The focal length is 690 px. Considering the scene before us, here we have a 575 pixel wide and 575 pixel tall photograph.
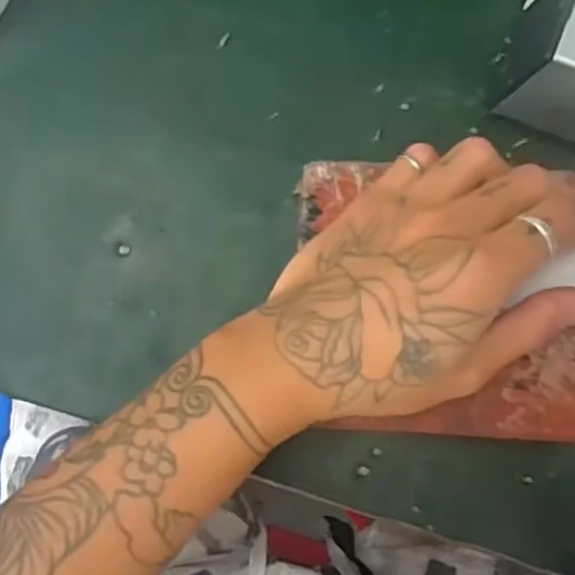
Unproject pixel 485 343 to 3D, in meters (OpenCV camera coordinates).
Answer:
(0.081, 0.022, 0.301)

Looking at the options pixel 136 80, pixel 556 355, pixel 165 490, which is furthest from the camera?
pixel 136 80

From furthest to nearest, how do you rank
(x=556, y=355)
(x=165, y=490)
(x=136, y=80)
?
1. (x=136, y=80)
2. (x=556, y=355)
3. (x=165, y=490)

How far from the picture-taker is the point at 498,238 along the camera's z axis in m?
0.283

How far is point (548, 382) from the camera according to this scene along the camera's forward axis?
350 millimetres

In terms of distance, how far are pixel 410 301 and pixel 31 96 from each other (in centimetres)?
24.3

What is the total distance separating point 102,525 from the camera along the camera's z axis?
28.3 cm

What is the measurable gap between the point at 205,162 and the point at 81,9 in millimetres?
117

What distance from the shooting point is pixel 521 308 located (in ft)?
1.010

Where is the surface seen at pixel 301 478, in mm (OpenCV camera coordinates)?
(6, 99, 373)

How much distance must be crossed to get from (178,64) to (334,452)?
9.08 inches

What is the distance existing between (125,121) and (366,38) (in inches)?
5.76

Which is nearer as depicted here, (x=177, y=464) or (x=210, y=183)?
(x=177, y=464)

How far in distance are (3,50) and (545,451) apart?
368 millimetres

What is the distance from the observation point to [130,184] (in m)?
0.378

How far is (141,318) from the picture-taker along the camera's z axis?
37.5 centimetres

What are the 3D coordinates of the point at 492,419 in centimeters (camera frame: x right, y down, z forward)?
(9.5, 6.1, 34.4)

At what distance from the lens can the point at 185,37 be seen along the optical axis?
38.7 centimetres

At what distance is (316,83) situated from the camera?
391 mm

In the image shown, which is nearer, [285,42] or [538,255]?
[538,255]

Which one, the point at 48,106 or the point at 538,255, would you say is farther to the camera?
the point at 48,106

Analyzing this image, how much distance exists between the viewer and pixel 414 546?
1.858 ft

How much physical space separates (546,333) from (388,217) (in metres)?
0.081
